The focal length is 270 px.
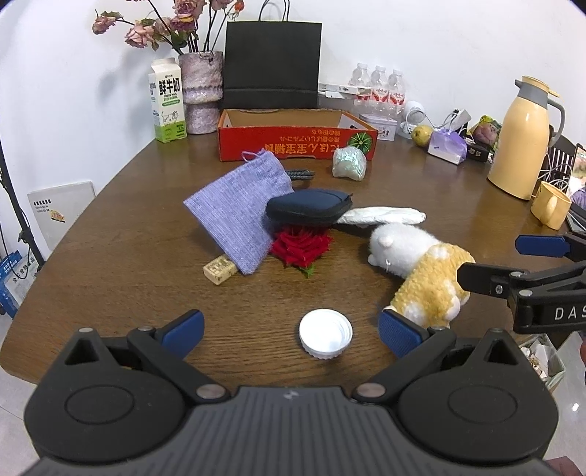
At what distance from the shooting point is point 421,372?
67 millimetres

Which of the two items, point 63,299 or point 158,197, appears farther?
point 158,197

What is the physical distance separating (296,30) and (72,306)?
742 millimetres

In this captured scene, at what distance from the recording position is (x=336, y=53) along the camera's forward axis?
2.240ft

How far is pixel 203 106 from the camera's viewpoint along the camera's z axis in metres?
0.65

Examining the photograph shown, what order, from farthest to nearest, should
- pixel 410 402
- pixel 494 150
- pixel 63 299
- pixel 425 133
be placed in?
pixel 494 150
pixel 425 133
pixel 63 299
pixel 410 402

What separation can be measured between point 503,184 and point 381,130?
37.8 cm

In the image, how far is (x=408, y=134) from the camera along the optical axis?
79.7cm

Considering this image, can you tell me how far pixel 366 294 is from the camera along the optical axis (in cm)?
25.4

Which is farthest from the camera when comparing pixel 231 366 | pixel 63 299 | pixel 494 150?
pixel 494 150

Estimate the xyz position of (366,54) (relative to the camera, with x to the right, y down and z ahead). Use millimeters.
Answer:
(237, -595, 685)

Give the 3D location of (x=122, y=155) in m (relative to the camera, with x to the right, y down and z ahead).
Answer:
(-0.595, -0.311, 0.792)

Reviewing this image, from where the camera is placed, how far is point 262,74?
618mm

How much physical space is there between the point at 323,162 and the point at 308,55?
13.16 inches

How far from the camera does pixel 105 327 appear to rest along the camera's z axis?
0.20 meters

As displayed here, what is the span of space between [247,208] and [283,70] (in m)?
0.53

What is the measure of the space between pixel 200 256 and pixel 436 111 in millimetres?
948

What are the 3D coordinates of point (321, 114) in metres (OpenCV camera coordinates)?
(0.081, -0.355, 0.691)

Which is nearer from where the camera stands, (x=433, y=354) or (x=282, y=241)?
(x=433, y=354)

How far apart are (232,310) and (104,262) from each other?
0.18 meters

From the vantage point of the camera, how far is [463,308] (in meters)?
0.24

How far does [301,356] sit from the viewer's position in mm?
200

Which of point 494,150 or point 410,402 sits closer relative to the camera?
point 410,402
